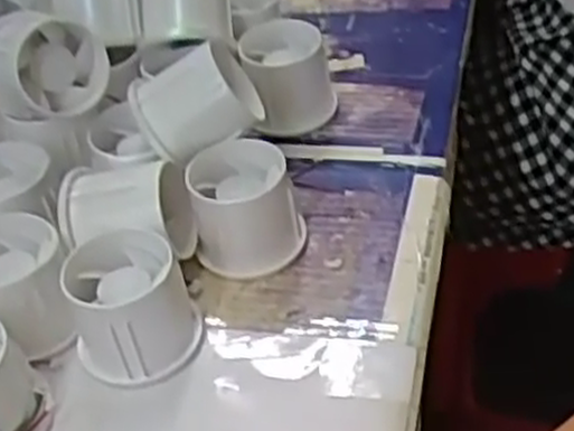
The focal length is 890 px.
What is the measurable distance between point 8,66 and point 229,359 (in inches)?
7.48

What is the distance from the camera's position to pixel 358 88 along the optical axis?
0.563 m

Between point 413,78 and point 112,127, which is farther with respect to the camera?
point 413,78

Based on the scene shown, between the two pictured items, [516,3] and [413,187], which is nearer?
[413,187]

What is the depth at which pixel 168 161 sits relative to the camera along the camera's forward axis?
0.452 m

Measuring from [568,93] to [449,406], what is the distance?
0.429 meters

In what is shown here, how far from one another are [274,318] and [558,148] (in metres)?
0.398

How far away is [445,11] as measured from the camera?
0.637 m

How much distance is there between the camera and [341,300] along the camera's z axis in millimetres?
440

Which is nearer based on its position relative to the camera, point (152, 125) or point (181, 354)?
point (181, 354)

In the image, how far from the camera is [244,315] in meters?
0.440

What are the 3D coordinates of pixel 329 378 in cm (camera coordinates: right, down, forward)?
(1.9, 7.3, 39.9)

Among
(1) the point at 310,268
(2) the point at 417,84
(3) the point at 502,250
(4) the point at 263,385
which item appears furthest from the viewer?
(3) the point at 502,250

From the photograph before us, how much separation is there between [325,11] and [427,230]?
0.811ft

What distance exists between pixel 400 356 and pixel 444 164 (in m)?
0.143

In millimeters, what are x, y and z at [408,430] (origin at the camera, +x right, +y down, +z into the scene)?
(53, 93, 386)

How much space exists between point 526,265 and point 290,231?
47.3 cm

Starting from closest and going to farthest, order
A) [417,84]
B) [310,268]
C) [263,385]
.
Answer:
1. [263,385]
2. [310,268]
3. [417,84]

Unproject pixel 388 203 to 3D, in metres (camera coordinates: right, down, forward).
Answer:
(0.056, -0.007, 0.484)

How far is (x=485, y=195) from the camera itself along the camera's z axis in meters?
0.801

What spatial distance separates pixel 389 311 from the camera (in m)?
0.426

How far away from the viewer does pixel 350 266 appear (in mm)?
453

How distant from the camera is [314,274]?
0.456 meters
